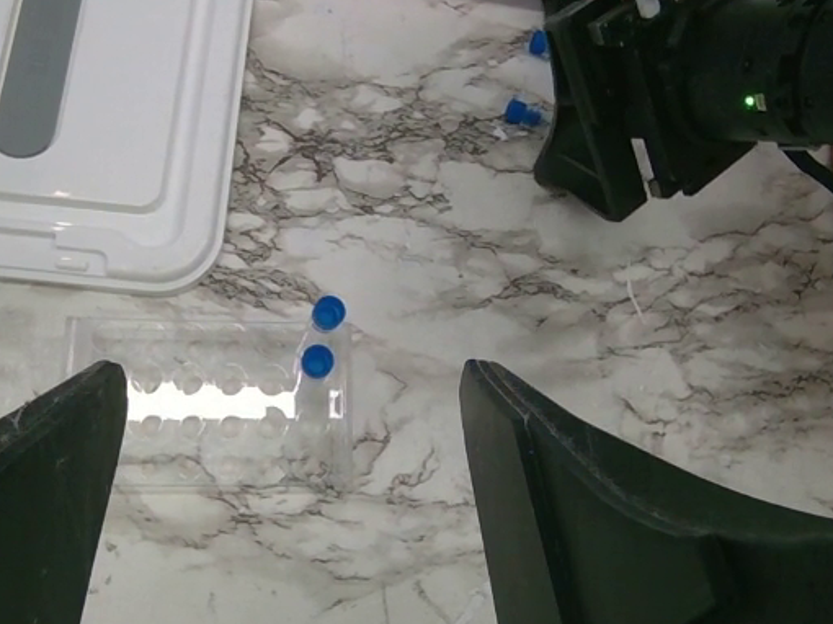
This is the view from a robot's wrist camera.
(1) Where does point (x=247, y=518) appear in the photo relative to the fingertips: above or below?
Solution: In the photo, point (x=247, y=518) is below the fingertips.
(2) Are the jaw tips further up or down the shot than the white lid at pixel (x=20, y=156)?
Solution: The jaw tips are further down in the shot.
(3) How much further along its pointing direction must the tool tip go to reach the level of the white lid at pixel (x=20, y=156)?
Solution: 0.204 metres from the fingertips.
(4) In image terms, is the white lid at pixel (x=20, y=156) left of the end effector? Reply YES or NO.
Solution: YES
